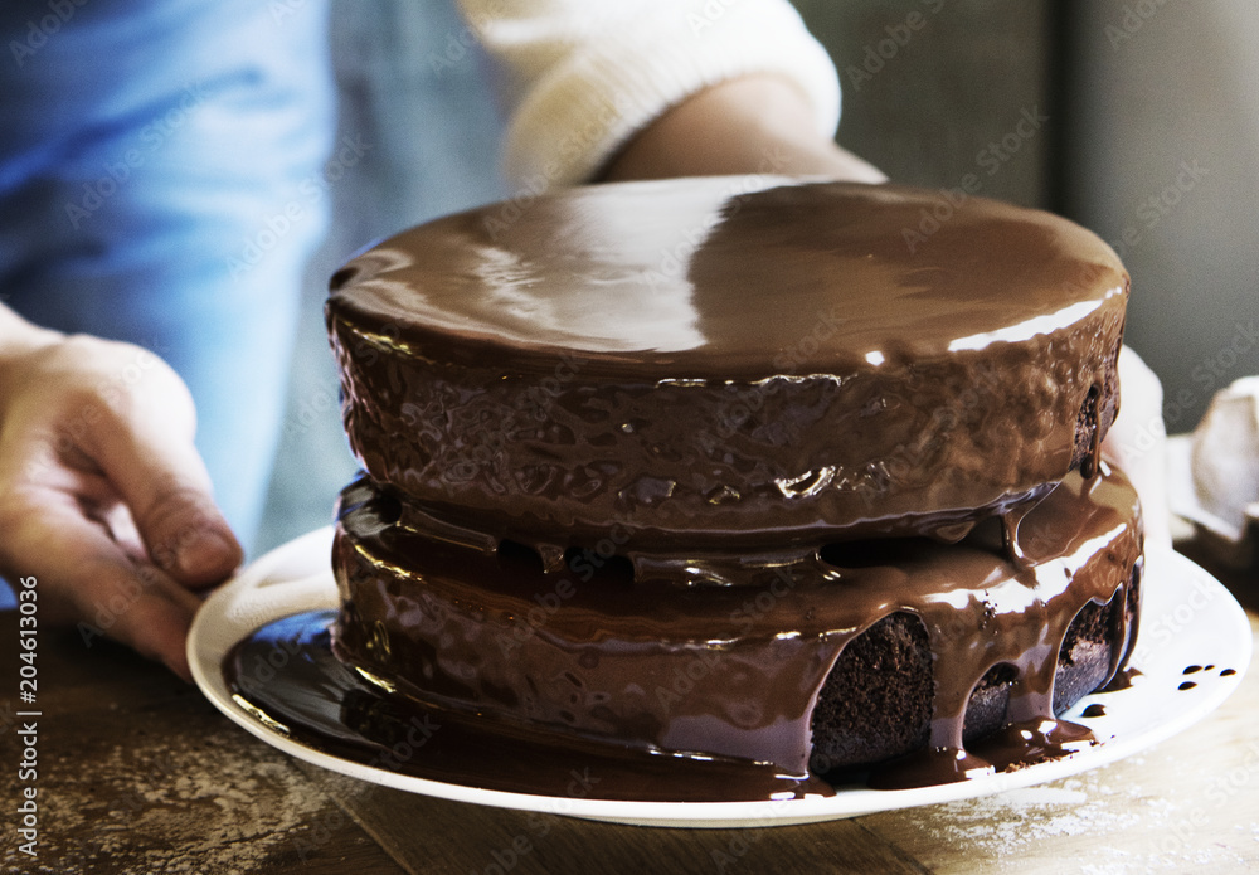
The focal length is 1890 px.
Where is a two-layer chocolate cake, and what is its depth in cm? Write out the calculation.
Location: (737, 474)
Edge pixels: (353, 442), (1133, 505)
Span in pixels = sqrt((1133 - 353)**2 + (505 - 442)**2) = 783 px
Actual span ~ 19.7 cm
Depth = focal length * actual span / span in pixels = 1890 * 19.7 / 783 = 47.6 cm
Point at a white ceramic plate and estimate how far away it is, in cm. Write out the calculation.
Location: (1124, 725)
Edge pixels: (203, 688), (1223, 695)
Span in pixels = sqrt((1223 - 203)**2 + (695 - 688)**2) = 1020 px
Actual span ~ 28.1 cm
Depth = focal length * actual span / span in pixels = 1890 * 28.1 / 1020 = 52.1 cm
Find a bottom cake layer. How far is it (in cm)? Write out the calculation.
Location: (761, 633)
Edge pixels: (339, 627), (1132, 640)
Span in pixels = sqrt((1132 - 339)**2 + (640 - 627)**2) = 793 px
Actual span ~ 20.0 cm
Depth = focal length * actual span / span in pixels = 1890 * 20.0 / 793 = 47.7 cm
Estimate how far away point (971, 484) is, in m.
0.468
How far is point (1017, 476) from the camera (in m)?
0.477
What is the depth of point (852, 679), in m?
0.473
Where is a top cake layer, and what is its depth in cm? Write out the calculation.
Location: (730, 360)
Edge pixels: (340, 366), (1114, 354)
Span in pixels = sqrt((1114 - 340)**2 + (366 - 354)**2) = 774 px
Actual span ~ 19.5 cm
Depth = focal length * actual span / span in pixels = 1890 * 19.5 / 774 = 47.6 cm
